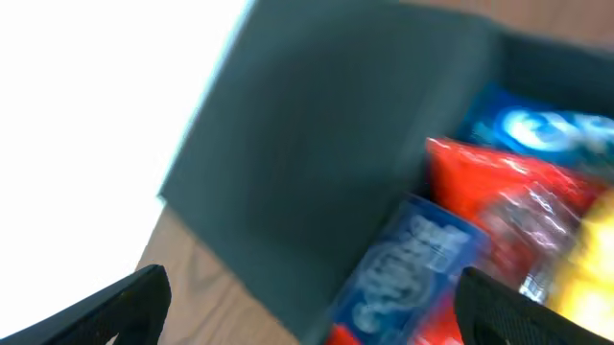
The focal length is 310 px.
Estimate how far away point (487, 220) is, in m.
0.157
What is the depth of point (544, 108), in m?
0.177
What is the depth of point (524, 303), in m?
0.069
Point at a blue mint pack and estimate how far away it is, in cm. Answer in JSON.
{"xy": [429, 243], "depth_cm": 15.5}
